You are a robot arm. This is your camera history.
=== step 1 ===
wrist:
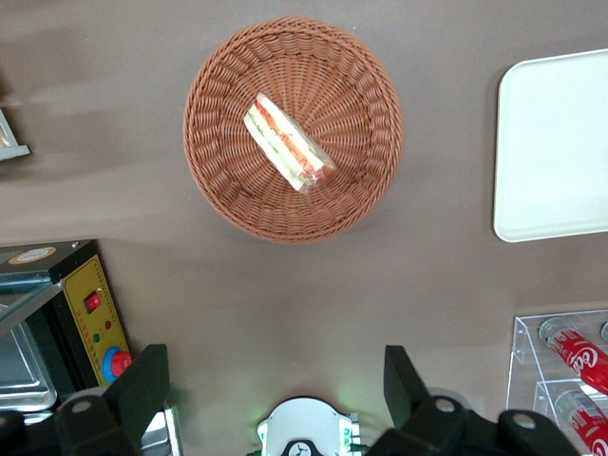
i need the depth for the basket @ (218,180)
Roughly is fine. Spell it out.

fifty-three centimetres

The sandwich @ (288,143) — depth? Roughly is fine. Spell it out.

forty-five centimetres

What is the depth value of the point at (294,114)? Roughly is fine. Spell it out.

fifty-one centimetres

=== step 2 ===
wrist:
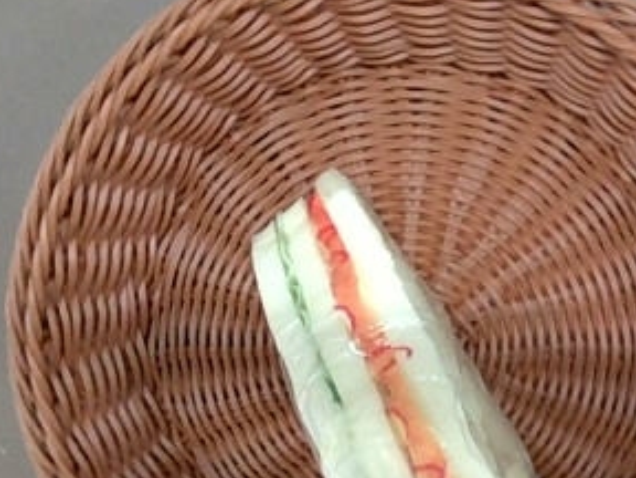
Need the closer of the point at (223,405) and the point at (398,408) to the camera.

the point at (398,408)

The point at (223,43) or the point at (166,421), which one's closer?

the point at (223,43)

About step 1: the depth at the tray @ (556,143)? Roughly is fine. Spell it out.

fifty-four centimetres

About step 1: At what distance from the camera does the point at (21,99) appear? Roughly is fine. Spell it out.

fifty-three centimetres

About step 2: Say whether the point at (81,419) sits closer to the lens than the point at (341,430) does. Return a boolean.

false

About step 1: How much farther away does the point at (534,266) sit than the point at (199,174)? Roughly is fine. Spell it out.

ten centimetres

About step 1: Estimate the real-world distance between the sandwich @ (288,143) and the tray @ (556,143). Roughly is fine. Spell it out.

forty centimetres

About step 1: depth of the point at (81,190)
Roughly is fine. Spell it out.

fifty-eight centimetres

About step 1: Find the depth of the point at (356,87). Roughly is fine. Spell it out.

fifty centimetres

